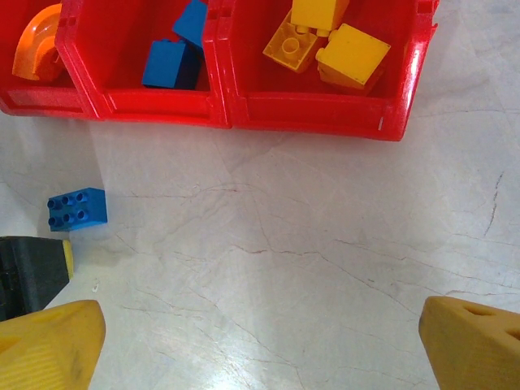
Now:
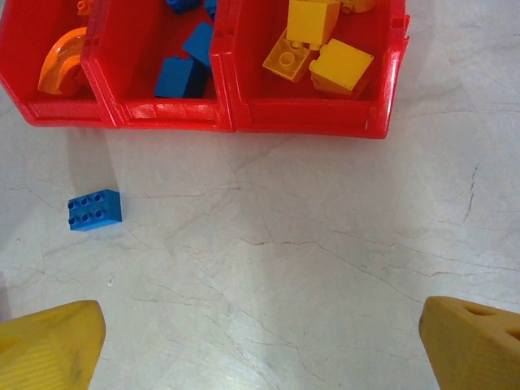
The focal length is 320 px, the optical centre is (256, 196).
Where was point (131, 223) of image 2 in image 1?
[117, 225]
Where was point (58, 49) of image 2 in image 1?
[33, 29]
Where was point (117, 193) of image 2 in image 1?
[102, 191]
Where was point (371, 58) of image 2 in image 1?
[388, 47]
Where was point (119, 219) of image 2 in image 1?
[104, 220]
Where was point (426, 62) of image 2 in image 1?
[449, 53]
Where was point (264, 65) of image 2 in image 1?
[265, 52]
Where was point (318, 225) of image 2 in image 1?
[322, 234]
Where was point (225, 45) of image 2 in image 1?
[220, 29]
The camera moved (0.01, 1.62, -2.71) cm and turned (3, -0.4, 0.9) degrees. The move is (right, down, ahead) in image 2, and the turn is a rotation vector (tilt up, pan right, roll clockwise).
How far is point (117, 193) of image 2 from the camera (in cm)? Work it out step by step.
Same point in image 1: (102, 191)
Lens distortion: small
Corrected for the turn = (102, 191) rotated by (-3, 0.4, -0.9) degrees = (105, 210)
Shift in y = 210 - 193 = 17 px
Pixels from centre = 210 - 196 = 14 px
Depth = (focal length × move down - pixels from centre × move ahead) / shift = (320 × 1.62 - 14 × (-2.71)) / 17 = (518.4 - (-37.94)) / 17 = 556.34 / 17 = 32.7 cm
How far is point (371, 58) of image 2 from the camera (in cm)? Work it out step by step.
Same point in image 1: (388, 47)
Lens distortion: small
Corrected for the turn = (388, 47) rotated by (-3, 0.4, -0.9) degrees = (385, 65)
Shift in x = 385 - 371 = 14 px
Pixels from centre = 385 - 256 = 129 px
Depth = (focal length × move right - pixels from centre × move ahead) / shift = (320 × 0.01 - 129 × (-2.71)) / 14 = (3.2 - (-349.59)) / 14 = 352.79 / 14 = 25.2 cm
